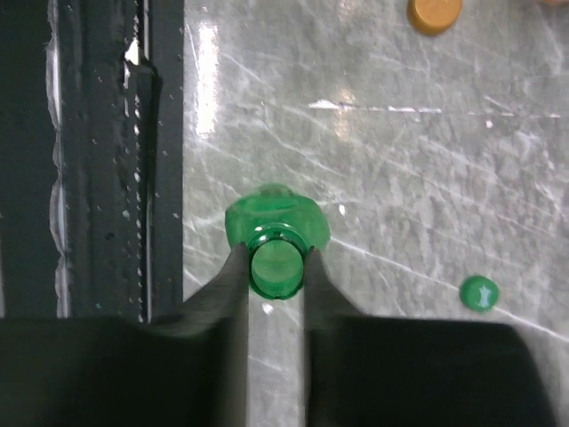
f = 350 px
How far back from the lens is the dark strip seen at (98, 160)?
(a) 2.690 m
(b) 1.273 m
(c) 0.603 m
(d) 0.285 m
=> (d)
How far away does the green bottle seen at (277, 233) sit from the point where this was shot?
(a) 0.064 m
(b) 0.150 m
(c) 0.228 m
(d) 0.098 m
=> (b)
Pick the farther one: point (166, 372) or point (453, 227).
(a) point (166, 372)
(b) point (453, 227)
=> (b)
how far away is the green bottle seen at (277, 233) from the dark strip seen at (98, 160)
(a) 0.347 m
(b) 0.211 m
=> (b)
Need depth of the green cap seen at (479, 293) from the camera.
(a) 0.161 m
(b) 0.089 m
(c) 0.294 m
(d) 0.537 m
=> (c)
